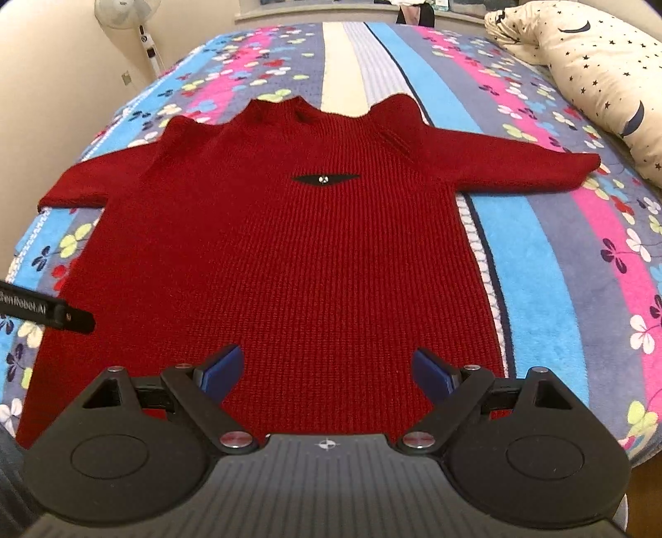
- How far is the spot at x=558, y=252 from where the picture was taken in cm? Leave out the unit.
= 32.3
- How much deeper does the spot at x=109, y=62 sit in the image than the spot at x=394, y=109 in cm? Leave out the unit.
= 82.1
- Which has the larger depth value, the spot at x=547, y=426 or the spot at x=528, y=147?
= spot at x=528, y=147
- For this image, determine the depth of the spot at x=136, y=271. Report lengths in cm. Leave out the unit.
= 31.4
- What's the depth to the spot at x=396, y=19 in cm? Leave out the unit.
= 144.6
